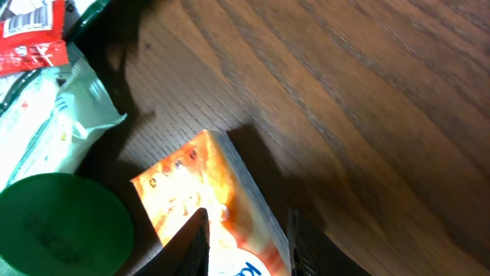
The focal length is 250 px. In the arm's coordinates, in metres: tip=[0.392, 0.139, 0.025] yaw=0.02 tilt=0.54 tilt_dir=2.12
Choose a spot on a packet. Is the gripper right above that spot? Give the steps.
Packet: at (200, 179)
Where the gripper would land: (248, 221)
Error right in the picture ≈ -0.021 m
Error up in the picture ≈ 0.017 m
Picture right, in the arm's axes = (cos(yaw), sin(yaw)) = (cos(0.02), sin(0.02)) = (1.000, 0.020)
Picture up, in the arm's axes = (-sin(yaw), cos(yaw)) = (-0.020, 1.000)
Move = error right × picture right + error up × picture up = -0.021 × (1.000, 0.020) + 0.017 × (-0.020, 1.000) = (-0.021, 0.017) m
New position = tip + move = (0.392, 0.139) + (-0.021, 0.017) = (0.371, 0.156) m
Distance to move = √((-0.021)² + 0.017²) = 0.027 m
Lined up (within 0.02 m)? 0.027 ≥ 0.02, so no
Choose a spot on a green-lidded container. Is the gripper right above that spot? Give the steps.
Green-lidded container: at (66, 231)
Where the gripper would land: (248, 221)
Error right in the picture ≈ -0.088 m
Error up in the picture ≈ -0.010 m
Picture right, in the arm's axes = (cos(yaw), sin(yaw)) = (cos(0.02), sin(0.02)) = (1.000, 0.020)
Picture up, in the arm's axes = (-sin(yaw), cos(yaw)) = (-0.020, 1.000)
Move = error right × picture right + error up × picture up = -0.088 × (1.000, 0.020) + (-0.010) × (-0.020, 1.000) = (-0.088, -0.012) m
New position = tip + move = (0.392, 0.139) + (-0.088, -0.012) = (0.304, 0.127) m
Distance to move = √((-0.088)² + (-0.012)²) = 0.089 m
Lined up (within 0.02 m)? 0.089 ≥ 0.02, so no
